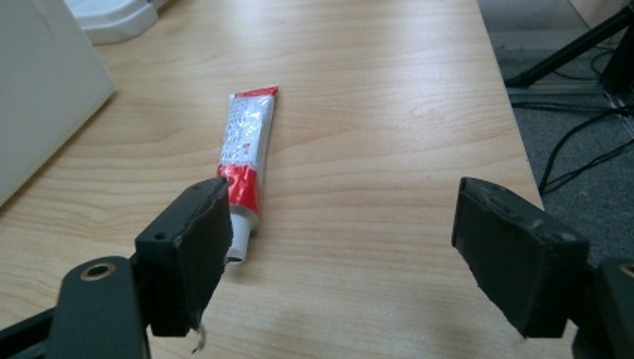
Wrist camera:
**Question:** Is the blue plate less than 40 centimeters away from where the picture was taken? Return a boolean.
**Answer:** Not in this picture

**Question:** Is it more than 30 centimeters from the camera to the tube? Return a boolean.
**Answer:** False

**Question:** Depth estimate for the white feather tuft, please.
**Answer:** Not in the image

